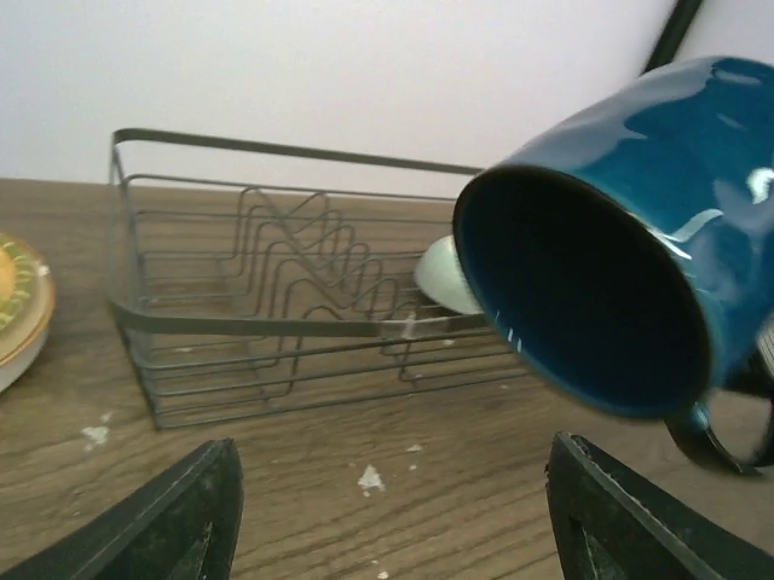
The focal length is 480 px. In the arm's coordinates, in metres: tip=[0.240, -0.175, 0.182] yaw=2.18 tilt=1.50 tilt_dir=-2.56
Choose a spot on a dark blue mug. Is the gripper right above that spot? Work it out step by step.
Dark blue mug: at (617, 242)
Going straight down, the gripper lands: below the image
Gap right in the image ~ 0.073 m
Gap up in the image ~ 0.085 m
Image right, in the arm's axes = (cos(yaw), sin(yaw)) = (cos(2.18), sin(2.18)) = (-0.572, 0.820)
Image up, in the arm's axes = (-sin(yaw), cos(yaw)) = (-0.820, -0.572)
Move = gap right * image right + gap up * image up = 0.073 * (-0.572, 0.820) + 0.085 * (-0.820, -0.572) = (-0.111, 0.011) m
Goal = tip + move = (0.240, -0.175) + (-0.111, 0.011) = (0.129, -0.164) m
Distance to move = sqrt((-0.111)**2 + 0.011**2) = 0.112 m
Lined up (within 0.02 m)? 0.112 >= 0.02, so no
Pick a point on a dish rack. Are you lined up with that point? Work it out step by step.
Dish rack: at (261, 299)
Going straight down, the gripper lands: below the image
Gap right in the image ~ -0.078 m
Gap up in the image ~ 0.303 m
Image right, in the arm's axes = (cos(yaw), sin(yaw)) = (cos(2.18), sin(2.18)) = (-0.572, 0.820)
Image up, in the arm's axes = (-sin(yaw), cos(yaw)) = (-0.820, -0.572)
Move = gap right * image right + gap up * image up = -0.078 * (-0.572, 0.820) + 0.303 * (-0.820, -0.572) = (-0.204, -0.237) m
Goal = tip + move = (0.240, -0.175) + (-0.204, -0.237) = (0.036, -0.412) m
Distance to move = sqrt((-0.204)**2 + (-0.237)**2) = 0.313 m
Lined up (within 0.02 m)? 0.313 >= 0.02, so no
